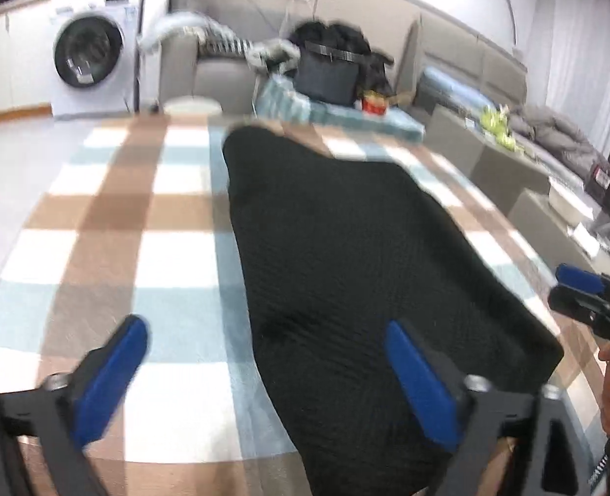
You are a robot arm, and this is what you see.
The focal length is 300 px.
Q: Checking: how far is pixel x=175, y=245 from pixel x=361, y=463? I need it in inches.
A: 8.7
Q: Is pixel x=398, y=32 set back farther from the camera than pixel x=361, y=463?
A: yep
Q: Estimate the camera's range to pixel x=445, y=17. I need it in inches.
A: 93.8
